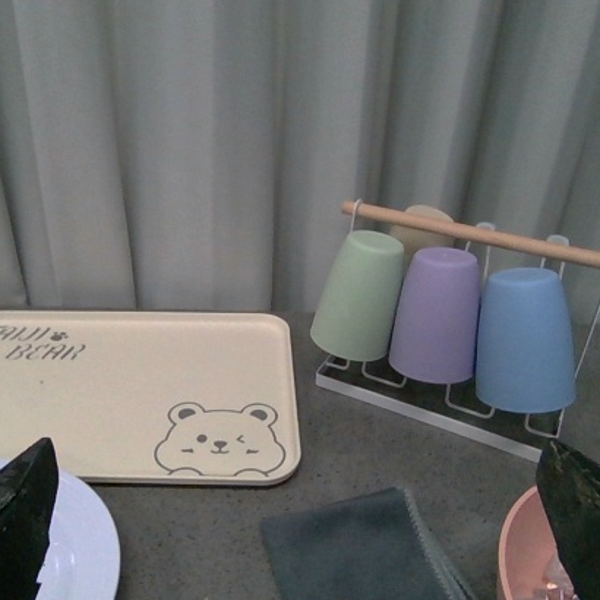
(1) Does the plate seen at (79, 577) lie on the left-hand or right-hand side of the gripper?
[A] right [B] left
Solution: [B] left
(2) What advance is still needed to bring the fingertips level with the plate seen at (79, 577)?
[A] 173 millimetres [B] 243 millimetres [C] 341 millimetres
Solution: [A] 173 millimetres
